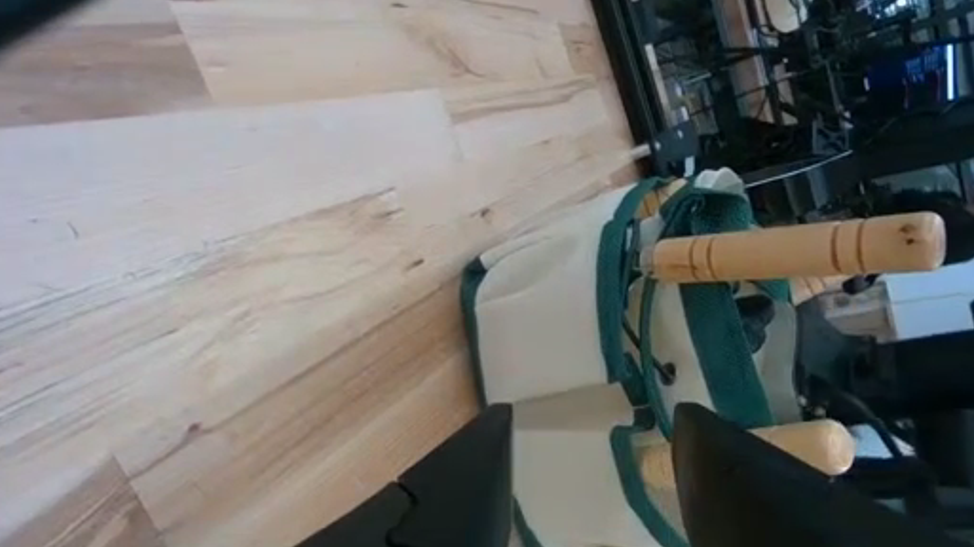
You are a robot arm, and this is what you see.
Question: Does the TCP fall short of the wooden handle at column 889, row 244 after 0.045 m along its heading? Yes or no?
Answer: yes

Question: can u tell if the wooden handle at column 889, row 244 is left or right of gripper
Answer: right

